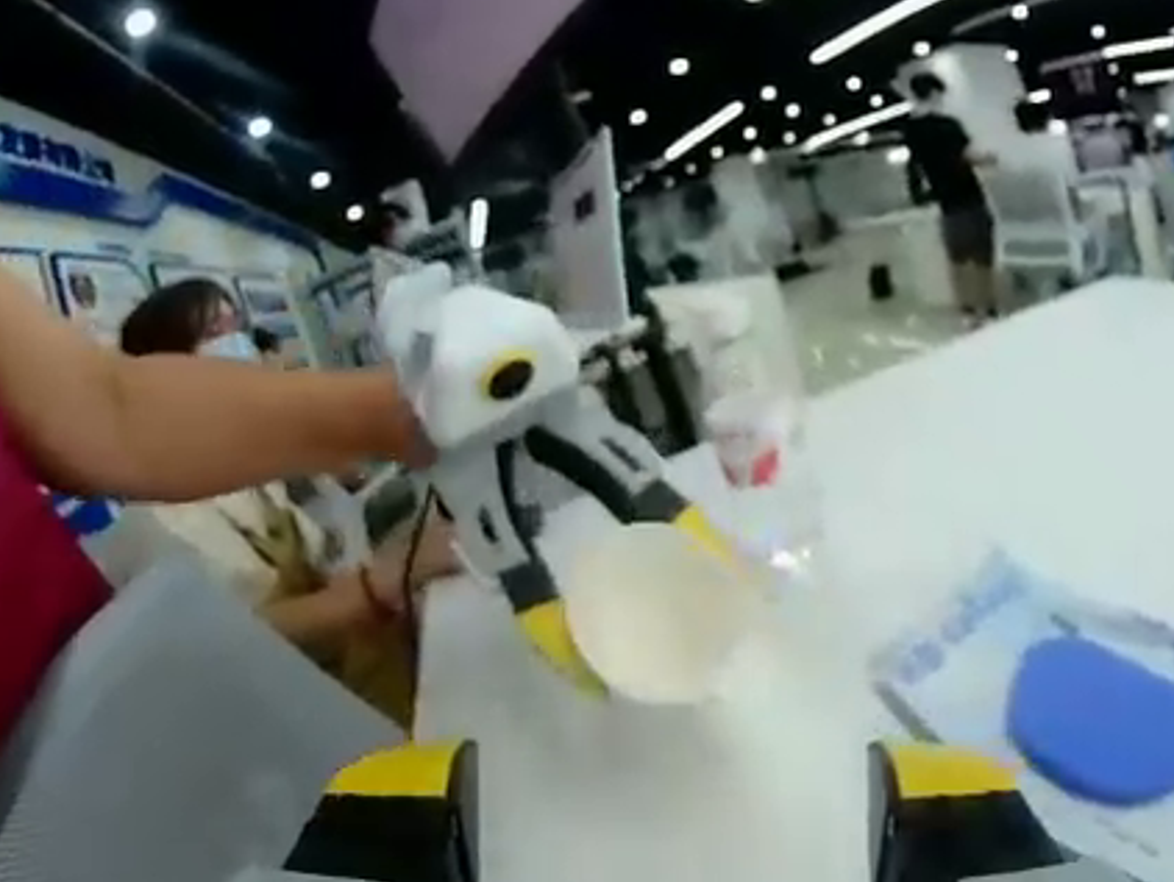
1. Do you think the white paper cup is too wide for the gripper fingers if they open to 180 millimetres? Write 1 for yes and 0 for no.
0
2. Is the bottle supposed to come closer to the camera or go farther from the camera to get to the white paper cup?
Closer.
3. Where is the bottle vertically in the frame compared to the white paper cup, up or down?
Up.
